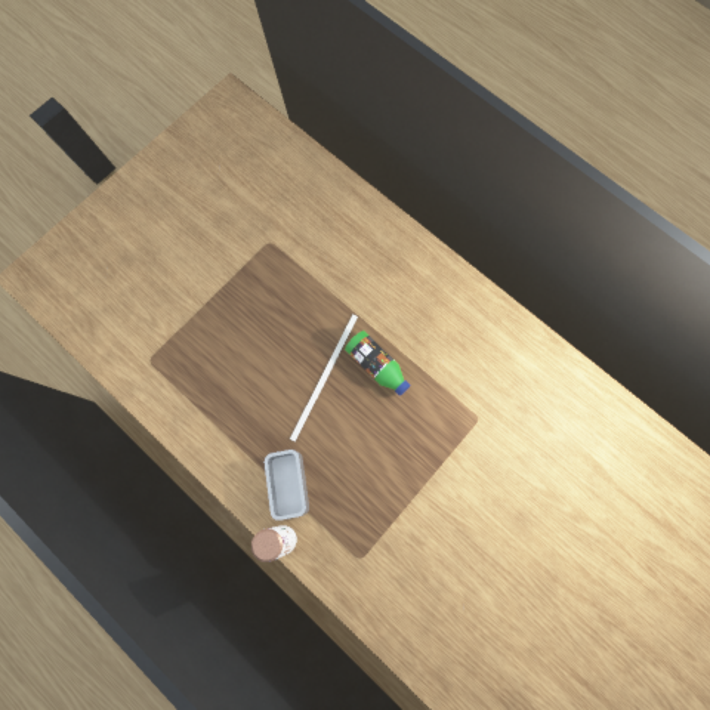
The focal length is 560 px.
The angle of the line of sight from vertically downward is 15°.
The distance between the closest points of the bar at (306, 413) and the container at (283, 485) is 2.0 cm.
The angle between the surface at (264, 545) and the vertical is 90°.
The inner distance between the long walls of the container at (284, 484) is 5.2 cm.
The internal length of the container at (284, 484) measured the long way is 11.0 cm.
